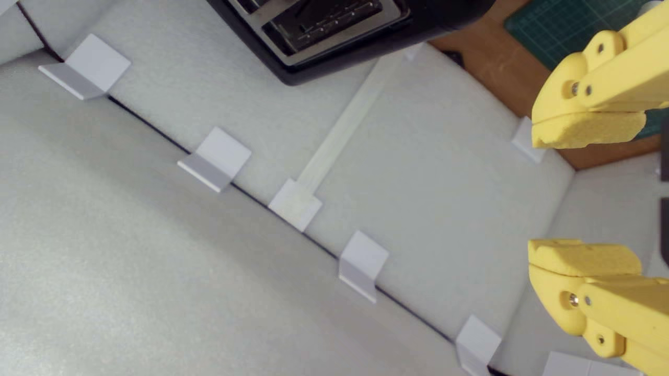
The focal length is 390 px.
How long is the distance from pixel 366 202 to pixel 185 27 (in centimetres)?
43.4

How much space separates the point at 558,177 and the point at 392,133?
1.302 feet

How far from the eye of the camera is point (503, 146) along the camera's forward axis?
81.2 cm

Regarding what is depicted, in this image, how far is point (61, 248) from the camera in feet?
1.334

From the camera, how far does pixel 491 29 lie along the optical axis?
70.3 centimetres

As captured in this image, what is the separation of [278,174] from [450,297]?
0.392 metres

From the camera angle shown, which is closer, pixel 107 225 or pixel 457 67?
pixel 107 225

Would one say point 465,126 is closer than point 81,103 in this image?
No

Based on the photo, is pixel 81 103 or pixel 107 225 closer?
pixel 107 225

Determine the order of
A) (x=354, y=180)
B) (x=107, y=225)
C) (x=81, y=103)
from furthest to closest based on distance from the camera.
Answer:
1. (x=354, y=180)
2. (x=81, y=103)
3. (x=107, y=225)

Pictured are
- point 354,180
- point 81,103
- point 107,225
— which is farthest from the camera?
point 354,180

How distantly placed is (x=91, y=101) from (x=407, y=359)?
0.604 metres

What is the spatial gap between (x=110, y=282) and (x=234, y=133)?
13.05 inches

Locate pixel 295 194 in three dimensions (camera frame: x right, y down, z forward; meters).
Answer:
(-0.049, -0.008, 0.673)

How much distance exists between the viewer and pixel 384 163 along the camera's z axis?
73.1 centimetres

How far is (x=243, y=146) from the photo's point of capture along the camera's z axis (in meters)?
0.662

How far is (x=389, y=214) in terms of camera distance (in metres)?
0.718

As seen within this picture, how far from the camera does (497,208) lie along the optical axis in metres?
0.787

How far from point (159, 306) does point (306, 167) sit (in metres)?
0.355

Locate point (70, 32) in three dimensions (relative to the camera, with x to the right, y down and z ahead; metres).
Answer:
(-0.385, -0.253, 0.588)

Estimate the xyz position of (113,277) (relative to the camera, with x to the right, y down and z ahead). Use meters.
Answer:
(-0.221, 0.083, 0.410)

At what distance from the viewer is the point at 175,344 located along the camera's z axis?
1.294 ft

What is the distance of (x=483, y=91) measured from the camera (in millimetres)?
817
